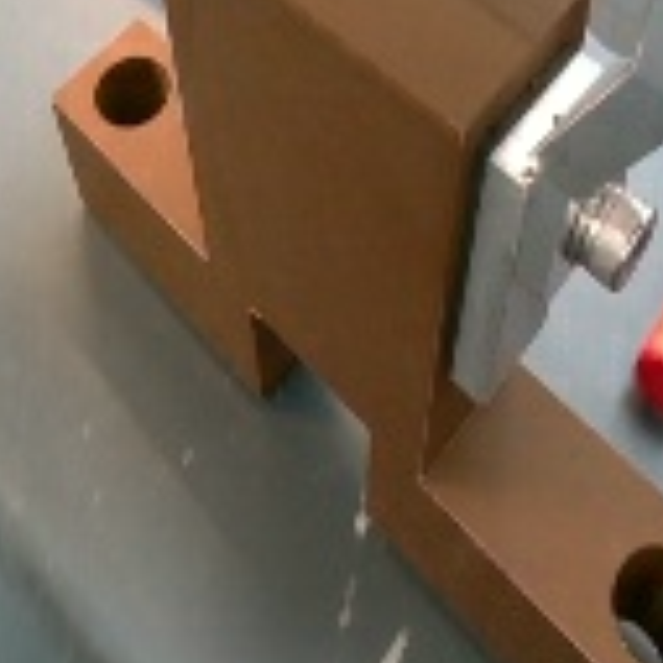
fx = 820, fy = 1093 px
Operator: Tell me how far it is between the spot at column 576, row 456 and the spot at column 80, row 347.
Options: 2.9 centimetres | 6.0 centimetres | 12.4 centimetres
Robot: 12.4 centimetres
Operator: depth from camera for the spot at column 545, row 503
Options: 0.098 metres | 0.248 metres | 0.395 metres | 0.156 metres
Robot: 0.156 metres
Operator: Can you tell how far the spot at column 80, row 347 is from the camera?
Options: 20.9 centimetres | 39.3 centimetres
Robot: 20.9 centimetres
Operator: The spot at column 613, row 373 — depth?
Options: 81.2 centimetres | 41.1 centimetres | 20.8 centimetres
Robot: 20.8 centimetres
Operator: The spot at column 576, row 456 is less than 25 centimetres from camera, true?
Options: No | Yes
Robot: Yes
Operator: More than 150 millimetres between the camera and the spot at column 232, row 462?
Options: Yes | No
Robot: Yes
